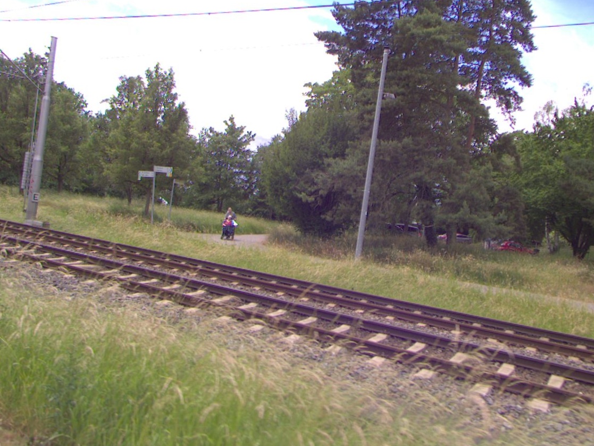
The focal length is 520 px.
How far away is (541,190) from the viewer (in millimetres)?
37045

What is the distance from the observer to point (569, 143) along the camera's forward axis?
37441 millimetres

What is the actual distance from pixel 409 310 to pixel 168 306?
5.53m

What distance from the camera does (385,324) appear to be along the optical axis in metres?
8.41

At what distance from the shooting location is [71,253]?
13953 millimetres

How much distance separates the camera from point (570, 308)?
13.6m

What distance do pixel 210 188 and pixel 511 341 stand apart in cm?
5941

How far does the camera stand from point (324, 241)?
1037 inches

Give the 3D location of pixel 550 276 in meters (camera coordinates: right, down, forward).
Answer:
(9.68, 1.95, 19.51)

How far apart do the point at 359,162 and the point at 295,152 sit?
3346 mm

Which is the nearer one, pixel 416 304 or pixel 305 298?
pixel 305 298

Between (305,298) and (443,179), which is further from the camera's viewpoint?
(443,179)

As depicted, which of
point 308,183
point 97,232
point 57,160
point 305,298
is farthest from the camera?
point 57,160

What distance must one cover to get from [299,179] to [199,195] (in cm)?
4349

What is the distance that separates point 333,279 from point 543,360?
27.7ft

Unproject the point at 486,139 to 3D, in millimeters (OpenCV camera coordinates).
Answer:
(12132, -5155, 33009)

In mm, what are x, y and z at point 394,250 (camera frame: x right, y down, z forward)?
(4141, 1123, 21874)

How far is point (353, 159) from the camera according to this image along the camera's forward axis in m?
22.8

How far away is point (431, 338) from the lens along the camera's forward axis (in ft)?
26.2

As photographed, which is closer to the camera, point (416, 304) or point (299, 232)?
point (416, 304)

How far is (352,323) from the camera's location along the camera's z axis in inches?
345

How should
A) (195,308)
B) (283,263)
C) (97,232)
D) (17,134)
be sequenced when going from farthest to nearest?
1. (17,134)
2. (97,232)
3. (283,263)
4. (195,308)

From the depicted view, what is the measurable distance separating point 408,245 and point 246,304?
1669 cm
